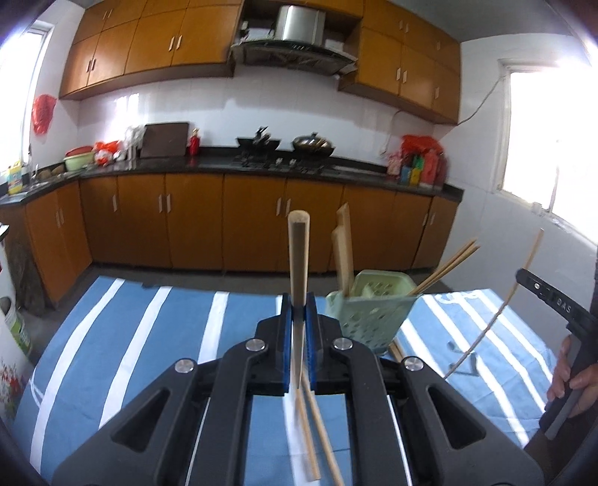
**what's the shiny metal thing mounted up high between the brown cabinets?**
it's a range hood.

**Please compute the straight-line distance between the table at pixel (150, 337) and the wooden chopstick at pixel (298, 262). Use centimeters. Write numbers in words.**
Thirty-seven centimetres

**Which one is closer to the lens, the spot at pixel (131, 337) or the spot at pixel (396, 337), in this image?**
The spot at pixel (131, 337)

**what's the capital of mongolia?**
the capital of mongolia is ulaanbaatar.

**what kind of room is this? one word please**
kitchen

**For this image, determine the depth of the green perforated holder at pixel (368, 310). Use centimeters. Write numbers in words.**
Thirty centimetres

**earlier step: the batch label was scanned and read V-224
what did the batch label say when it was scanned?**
the batch label read V-224.

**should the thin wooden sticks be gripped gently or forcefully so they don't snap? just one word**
gently

